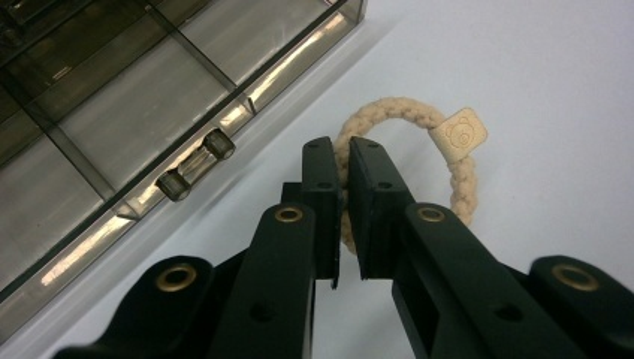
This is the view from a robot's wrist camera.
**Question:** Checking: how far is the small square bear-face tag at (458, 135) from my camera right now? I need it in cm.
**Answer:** 10.6 centimeters.

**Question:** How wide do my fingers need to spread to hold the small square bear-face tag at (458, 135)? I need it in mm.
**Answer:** 16 millimeters.

